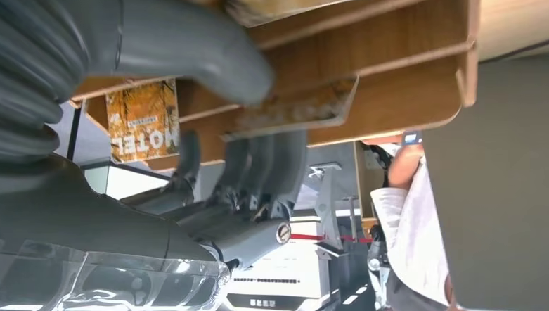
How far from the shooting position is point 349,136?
0.15 meters

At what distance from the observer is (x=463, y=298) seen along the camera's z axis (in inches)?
8.41

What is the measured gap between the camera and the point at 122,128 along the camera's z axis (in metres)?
0.16

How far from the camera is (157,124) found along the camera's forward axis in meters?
0.15

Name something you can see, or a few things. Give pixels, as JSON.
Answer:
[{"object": "key card", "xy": [297, 110]}]
